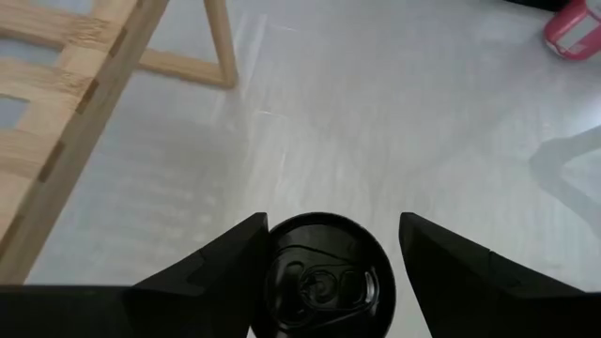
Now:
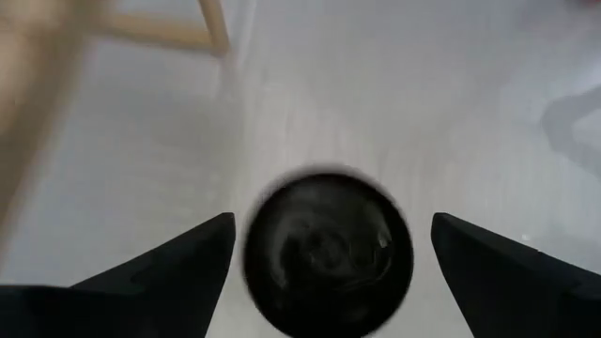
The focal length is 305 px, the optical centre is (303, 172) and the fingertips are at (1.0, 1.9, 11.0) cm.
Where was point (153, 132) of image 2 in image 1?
[158, 156]
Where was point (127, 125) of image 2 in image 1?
[134, 148]
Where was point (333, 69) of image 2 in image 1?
[333, 105]
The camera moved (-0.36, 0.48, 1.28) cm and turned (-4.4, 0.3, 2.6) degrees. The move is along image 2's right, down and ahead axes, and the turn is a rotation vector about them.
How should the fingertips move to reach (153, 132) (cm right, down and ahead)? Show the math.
Same point in image 1: (158, 156)
Lens distortion: small
Without the rotation = (158, 156) rotated by (4.4, -0.3, -2.6) degrees = (154, 139)
Shift in y = 139 − 132 = 7 px, too small to triangulate
Estimated depth ≈ 26.6 cm
Right of the camera = (x − centre x) × depth ÷ focal length = (153 − 303) × 26.6 ÷ 305 = -13.1 cm
Down from the camera = (y − centre y) × depth ÷ focal length = (132 − 172) × 26.6 ÷ 305 = -3.5 cm
From the fingertips = (right, down, depth) − fingertips = (-13.1, -3.5, 26.6) − (1.0, 1.9, 11.0) = (-14.1, -5.4, 15.6) cm
Is that point where the fingertips would close? no
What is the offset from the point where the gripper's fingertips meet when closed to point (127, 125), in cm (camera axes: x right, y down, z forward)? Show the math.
Same point in image 1: (134, 148)
Lens distortion: small
Without the rotation = (134, 148) rotated by (4.4, -0.3, -2.6) degrees = (129, 132)
Shift in y = 132 − 125 = 7 px, too small to triangulate
Estimated depth ≈ 26.6 cm
Right of the camera ≈ -15.5 cm
Down from the camera ≈ -4.2 cm
From the fingertips = (right, down, depth) − fingertips = (-15.5, -4.2, 26.6) − (1.0, 1.9, 11.0) = (-16.5, -6.1, 15.6) cm
Is that point where the fingertips would close? no
